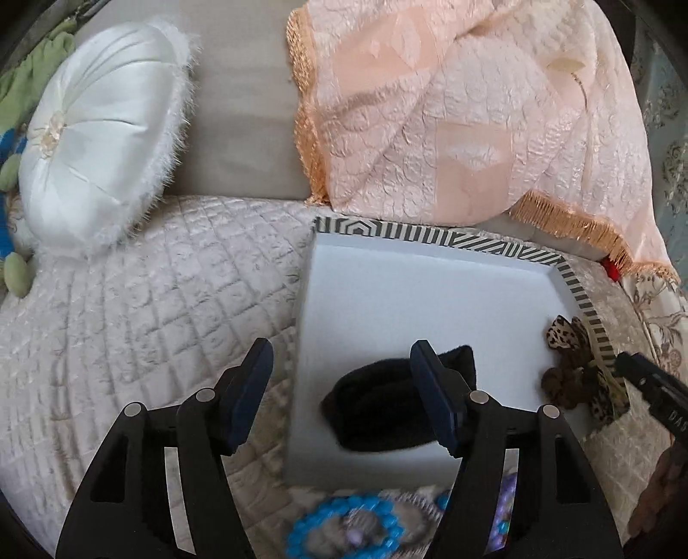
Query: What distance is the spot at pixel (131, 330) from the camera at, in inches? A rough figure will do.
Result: 7
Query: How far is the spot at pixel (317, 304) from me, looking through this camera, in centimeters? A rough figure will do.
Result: 22
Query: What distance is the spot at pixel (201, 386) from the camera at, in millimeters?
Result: 167
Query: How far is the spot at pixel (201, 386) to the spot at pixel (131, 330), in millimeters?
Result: 97
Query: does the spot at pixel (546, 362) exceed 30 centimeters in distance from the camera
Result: nope
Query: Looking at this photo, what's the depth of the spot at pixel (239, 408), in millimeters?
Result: 72
